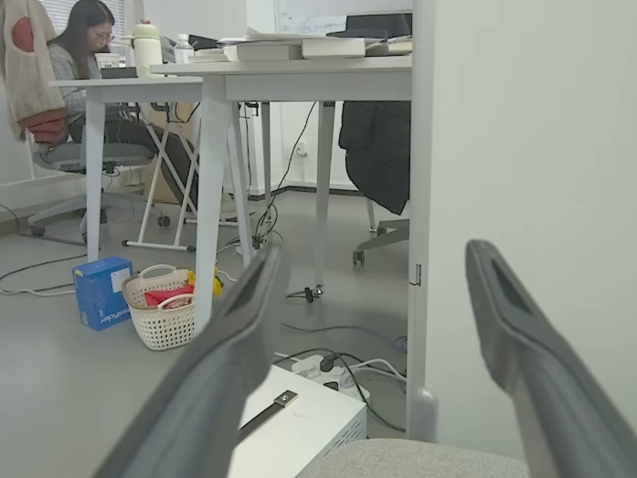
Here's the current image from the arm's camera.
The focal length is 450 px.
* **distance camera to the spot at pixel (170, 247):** 2.19 meters
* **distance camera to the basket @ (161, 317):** 1.31 meters
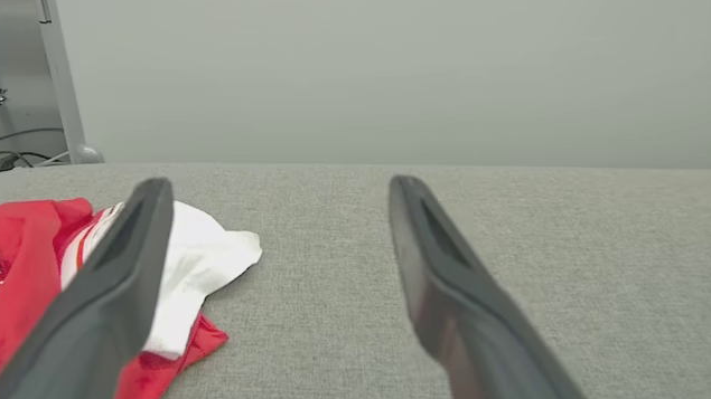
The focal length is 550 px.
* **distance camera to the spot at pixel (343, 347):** 0.30 meters
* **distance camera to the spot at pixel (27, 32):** 1.97 meters
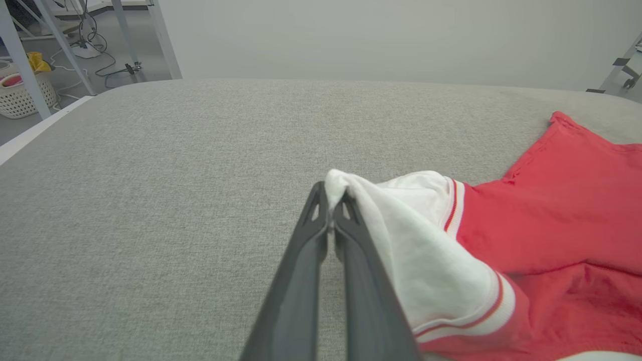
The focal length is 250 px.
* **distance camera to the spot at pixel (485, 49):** 0.59 meters
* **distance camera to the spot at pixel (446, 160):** 0.25 meters
